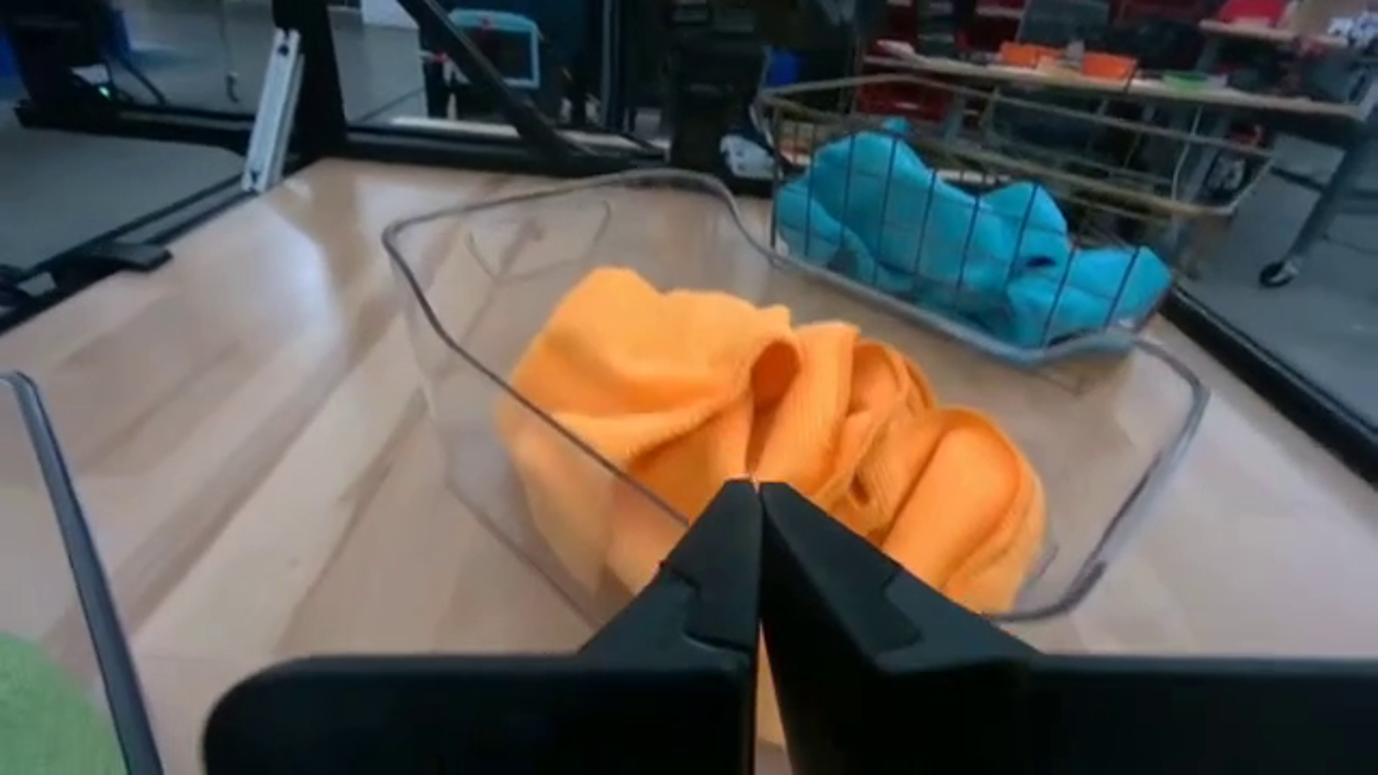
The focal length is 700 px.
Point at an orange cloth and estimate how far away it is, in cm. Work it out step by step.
Pixel: (705, 395)
Edge pixels: (503, 403), (1043, 532)
Span in the image = √((1043 - 503)² + (532 - 403)²) = 555 px
True span ≈ 18.8 cm
Depth = focal length · true span / span in the image = 700 · 18.8 / 555 = 23.7 cm
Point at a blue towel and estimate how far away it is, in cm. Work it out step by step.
Pixel: (883, 222)
Edge pixels: (803, 175), (1147, 313)
Span in the image = √((1147 - 803)² + (313 - 175)²) = 371 px
True span ≈ 24.6 cm
Depth = focal length · true span / span in the image = 700 · 24.6 / 371 = 46.4 cm
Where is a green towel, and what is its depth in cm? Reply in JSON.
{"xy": [59, 741], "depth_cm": 19.2}
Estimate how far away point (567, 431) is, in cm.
21.2
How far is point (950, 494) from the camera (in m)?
0.219
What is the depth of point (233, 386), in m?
0.340
